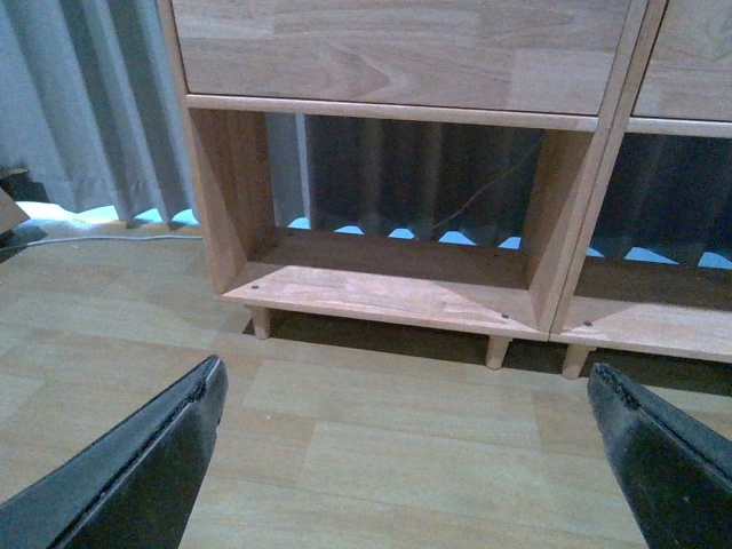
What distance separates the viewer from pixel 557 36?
0.52 m

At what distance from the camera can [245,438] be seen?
71.2 cm

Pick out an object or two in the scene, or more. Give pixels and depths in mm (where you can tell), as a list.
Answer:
- white cable [138,238]
- grey curtain [93,103]: 1062 mm

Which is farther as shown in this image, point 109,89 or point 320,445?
point 109,89

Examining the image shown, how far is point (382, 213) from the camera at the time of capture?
1.06 metres

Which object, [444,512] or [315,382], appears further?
[315,382]

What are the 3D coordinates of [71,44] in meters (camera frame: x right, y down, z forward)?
(-0.639, -0.513, 0.983)

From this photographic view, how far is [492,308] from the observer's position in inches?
32.28

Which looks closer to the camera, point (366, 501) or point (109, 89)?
point (366, 501)

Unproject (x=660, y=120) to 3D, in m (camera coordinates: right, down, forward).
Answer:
(0.350, -0.189, 0.537)

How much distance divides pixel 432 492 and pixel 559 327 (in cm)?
33.3

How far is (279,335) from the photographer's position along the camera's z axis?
35.51 inches

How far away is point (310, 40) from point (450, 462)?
615mm

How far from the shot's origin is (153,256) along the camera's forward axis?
1.15m

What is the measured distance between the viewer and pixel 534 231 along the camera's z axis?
821 mm

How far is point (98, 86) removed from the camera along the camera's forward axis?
1053mm

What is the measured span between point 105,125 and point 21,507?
1.26 m

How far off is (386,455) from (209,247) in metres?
0.45
